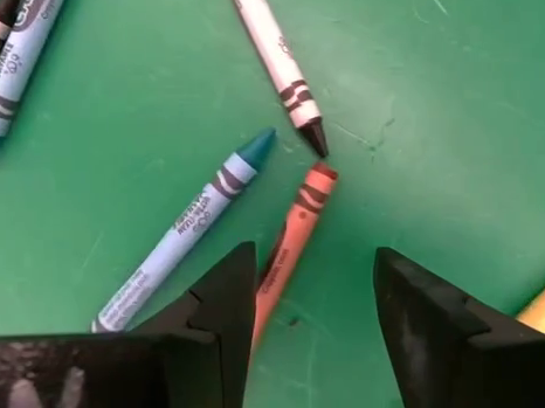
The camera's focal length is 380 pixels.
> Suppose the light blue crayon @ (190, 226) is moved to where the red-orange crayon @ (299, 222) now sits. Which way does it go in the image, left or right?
right
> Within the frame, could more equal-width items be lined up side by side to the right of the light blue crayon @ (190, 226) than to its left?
yes
